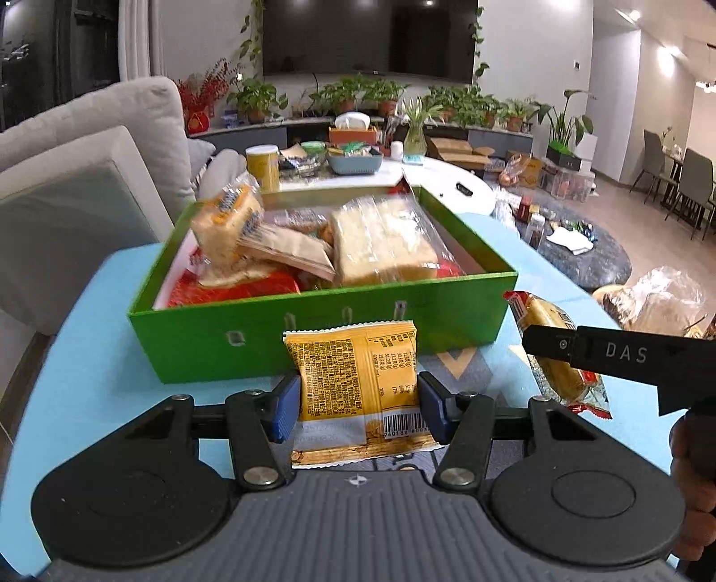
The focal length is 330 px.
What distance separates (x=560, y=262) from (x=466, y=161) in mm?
1489

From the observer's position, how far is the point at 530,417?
85mm

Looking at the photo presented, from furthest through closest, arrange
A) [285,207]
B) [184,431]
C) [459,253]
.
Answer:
[285,207], [459,253], [184,431]

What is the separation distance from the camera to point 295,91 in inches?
78.03

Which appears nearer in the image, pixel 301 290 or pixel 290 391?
pixel 290 391

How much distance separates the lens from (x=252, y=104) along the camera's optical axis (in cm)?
184.3

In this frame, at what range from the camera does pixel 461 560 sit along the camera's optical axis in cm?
3.8

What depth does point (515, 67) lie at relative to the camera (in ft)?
6.84

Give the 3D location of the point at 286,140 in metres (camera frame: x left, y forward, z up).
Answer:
(0.484, 2.020, 1.069)

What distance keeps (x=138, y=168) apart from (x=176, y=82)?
6.976 feet

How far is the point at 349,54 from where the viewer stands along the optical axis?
1873 millimetres

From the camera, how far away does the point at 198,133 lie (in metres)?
1.85

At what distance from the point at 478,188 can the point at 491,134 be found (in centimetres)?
179.2

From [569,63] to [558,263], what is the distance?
2941 millimetres

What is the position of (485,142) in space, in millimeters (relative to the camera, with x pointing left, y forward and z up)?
(-979, 2267, 1235)

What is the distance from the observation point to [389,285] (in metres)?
0.21

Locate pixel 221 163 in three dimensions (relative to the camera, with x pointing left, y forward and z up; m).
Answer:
(0.358, 0.767, 0.358)

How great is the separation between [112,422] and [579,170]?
2928mm

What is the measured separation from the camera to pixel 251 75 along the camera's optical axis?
1825mm

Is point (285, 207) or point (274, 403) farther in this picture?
point (285, 207)

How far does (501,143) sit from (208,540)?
284.4 cm

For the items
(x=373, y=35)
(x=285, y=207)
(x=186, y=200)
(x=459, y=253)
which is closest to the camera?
(x=459, y=253)

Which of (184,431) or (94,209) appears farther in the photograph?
(94,209)
